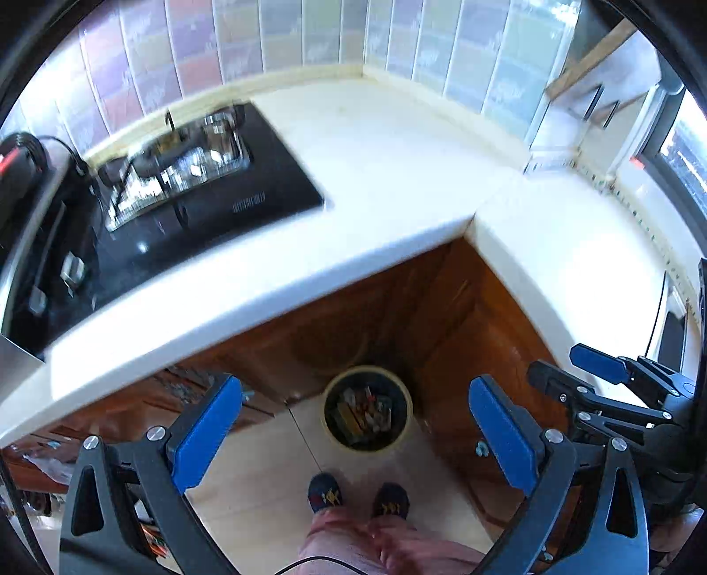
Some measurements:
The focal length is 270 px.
Of the round trash bin at pixel 367,409 and the black stove at pixel 199,190, nearest the camera position is the black stove.
As far as I can tell, the white L-shaped countertop at pixel 398,168 is 31.5 centimetres from the camera.
As far as I can tell, the spot at pixel 435,212 is 27.8 centimetres from the camera.
